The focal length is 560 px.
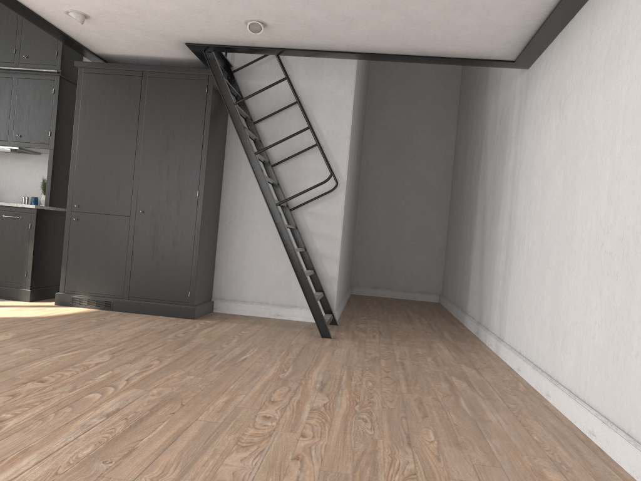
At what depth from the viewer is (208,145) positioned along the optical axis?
17.3 feet

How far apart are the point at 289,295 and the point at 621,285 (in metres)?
3.66

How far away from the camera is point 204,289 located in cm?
556

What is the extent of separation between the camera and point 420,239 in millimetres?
9188

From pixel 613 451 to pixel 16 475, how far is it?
239 cm

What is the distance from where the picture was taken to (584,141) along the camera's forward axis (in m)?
3.22

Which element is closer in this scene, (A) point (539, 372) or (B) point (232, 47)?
(A) point (539, 372)

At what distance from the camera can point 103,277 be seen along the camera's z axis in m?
5.36

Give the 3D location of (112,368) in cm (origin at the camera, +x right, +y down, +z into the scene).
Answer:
(-121, 72, 324)

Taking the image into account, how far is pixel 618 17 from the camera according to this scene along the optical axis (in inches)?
114

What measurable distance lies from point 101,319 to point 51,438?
112 inches

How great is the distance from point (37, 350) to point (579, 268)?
10.9ft

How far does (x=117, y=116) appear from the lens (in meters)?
5.34

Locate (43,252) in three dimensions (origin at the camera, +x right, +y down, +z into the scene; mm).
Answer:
(-2794, 69, 5599)

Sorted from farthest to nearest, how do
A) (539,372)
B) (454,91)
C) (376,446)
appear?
1. (454,91)
2. (539,372)
3. (376,446)

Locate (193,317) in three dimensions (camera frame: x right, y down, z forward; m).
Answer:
(-1.20, 0.68, 5.24)

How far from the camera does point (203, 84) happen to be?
5259mm

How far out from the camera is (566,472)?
7.42 ft

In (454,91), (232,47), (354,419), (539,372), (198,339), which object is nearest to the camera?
(354,419)

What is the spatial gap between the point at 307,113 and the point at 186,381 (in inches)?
137

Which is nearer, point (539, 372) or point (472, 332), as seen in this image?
point (539, 372)

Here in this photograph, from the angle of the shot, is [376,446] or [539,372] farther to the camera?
[539,372]

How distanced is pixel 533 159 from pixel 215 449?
3.30 m
